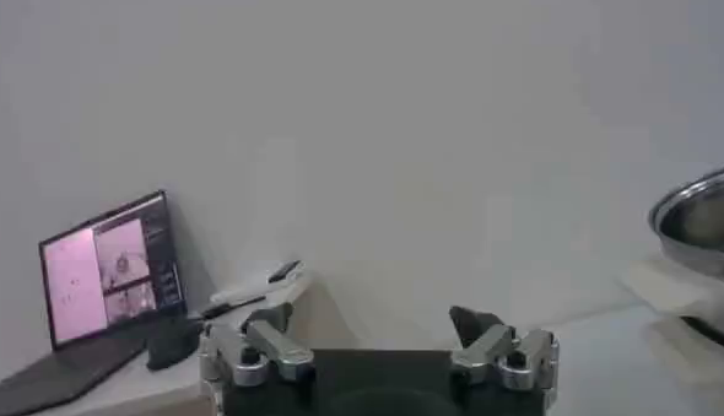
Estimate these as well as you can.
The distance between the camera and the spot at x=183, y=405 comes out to 839 mm.
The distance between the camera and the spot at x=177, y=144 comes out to 767 mm.
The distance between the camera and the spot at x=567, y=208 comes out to 611 mm.
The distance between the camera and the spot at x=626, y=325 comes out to 573 mm.
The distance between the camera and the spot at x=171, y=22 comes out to 731 mm.
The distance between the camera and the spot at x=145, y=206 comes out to 799 mm.
